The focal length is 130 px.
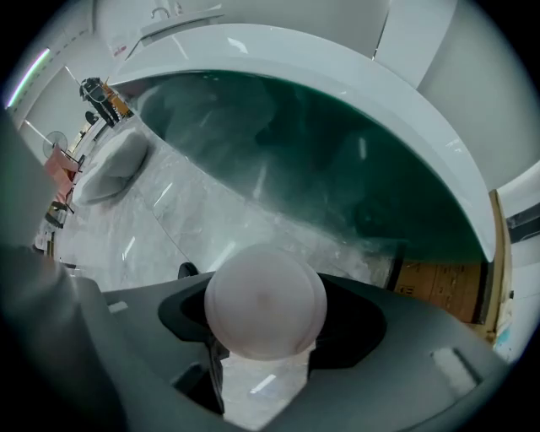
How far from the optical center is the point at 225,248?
22.03 inches

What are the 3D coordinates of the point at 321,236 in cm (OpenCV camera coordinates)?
(23.8, 11.9, 56.1)

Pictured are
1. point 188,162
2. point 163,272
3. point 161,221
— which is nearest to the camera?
point 163,272

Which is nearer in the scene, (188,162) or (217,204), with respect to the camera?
(217,204)

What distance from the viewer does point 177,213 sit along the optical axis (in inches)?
24.44

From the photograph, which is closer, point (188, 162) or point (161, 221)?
point (161, 221)

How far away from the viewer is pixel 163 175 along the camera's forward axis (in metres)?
0.71

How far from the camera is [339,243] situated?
54.2 centimetres

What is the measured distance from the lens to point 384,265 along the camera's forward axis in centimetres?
48.6

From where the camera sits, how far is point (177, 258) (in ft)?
1.80

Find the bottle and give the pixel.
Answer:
[266,296]

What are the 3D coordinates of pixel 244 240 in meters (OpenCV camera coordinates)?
(-0.122, 0.138, 0.568)

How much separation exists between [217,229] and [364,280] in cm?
75.1

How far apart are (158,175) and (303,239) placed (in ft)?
3.39

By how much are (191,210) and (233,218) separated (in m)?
0.25

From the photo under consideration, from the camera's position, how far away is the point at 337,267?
1.675 ft

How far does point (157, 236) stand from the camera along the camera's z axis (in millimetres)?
583

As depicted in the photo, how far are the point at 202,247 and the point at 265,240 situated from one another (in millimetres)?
308
